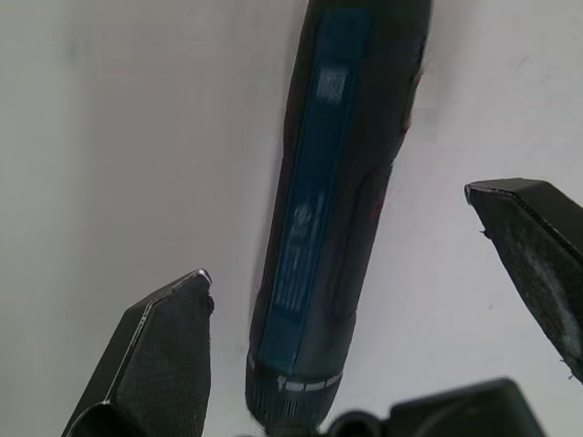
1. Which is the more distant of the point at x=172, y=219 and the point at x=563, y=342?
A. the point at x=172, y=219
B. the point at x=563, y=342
A
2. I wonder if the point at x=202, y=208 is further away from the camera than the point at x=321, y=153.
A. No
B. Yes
B
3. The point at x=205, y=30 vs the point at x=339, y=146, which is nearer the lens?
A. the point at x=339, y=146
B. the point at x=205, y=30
A
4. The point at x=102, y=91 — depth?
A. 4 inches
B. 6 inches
B
